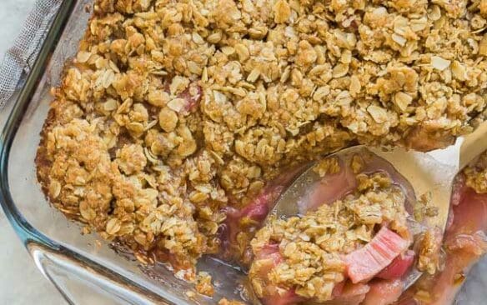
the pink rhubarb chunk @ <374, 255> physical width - 1.1 cm
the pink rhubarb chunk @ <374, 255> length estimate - 2.4 cm
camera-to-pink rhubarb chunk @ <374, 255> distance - 44.0 cm
